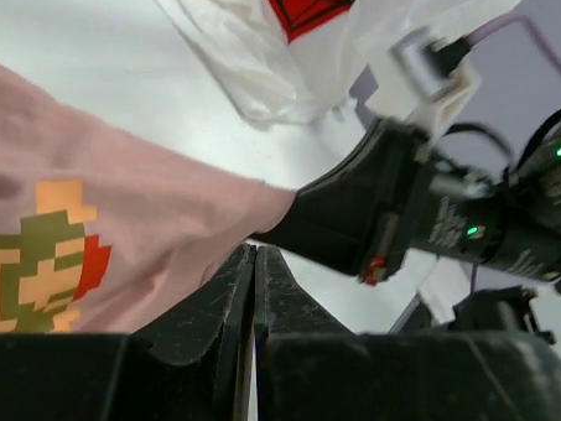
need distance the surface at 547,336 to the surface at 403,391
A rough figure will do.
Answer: 0.50 metres
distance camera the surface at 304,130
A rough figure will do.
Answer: 0.62 metres
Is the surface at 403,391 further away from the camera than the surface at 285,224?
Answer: No
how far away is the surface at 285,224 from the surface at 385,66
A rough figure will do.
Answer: 0.30 metres
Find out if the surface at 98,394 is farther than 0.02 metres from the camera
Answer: Yes
